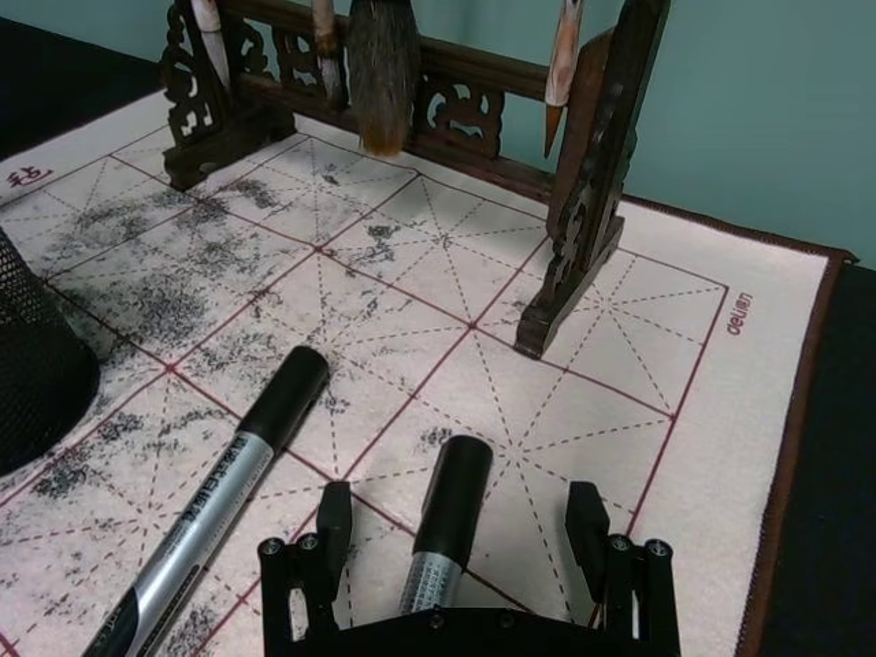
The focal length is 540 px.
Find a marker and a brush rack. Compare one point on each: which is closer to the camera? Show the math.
Marker: pixel (134, 628), depth: about 15.9 cm
Brush rack: pixel (216, 126), depth: about 34.5 cm
Compare the depths: 15.9 < 34.5
Closer: marker
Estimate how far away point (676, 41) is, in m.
0.29
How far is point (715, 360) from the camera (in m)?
0.25
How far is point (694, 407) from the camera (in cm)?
23.0
